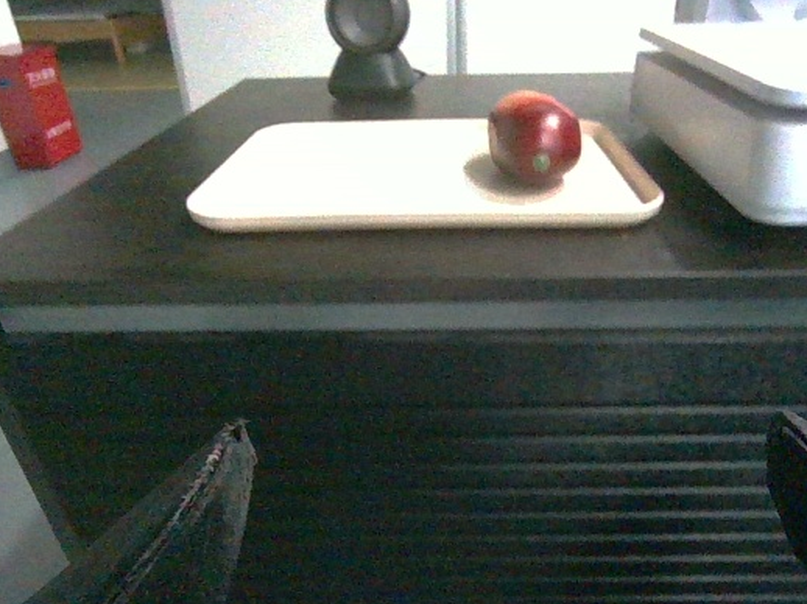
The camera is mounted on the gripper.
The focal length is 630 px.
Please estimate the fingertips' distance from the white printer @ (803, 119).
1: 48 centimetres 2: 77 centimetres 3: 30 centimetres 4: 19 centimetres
3
